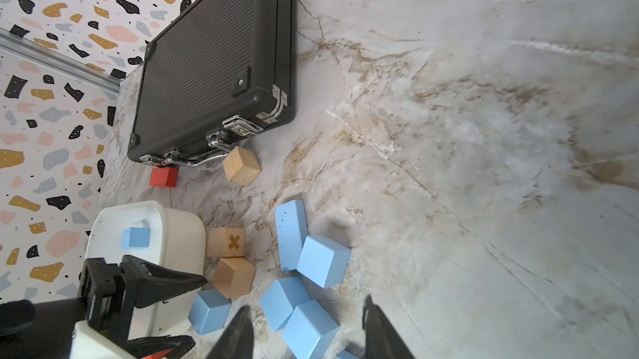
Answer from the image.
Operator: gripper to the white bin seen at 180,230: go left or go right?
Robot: left
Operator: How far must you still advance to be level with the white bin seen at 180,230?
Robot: around 191 mm
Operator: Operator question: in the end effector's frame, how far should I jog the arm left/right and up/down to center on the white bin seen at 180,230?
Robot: left 160 mm; down 116 mm
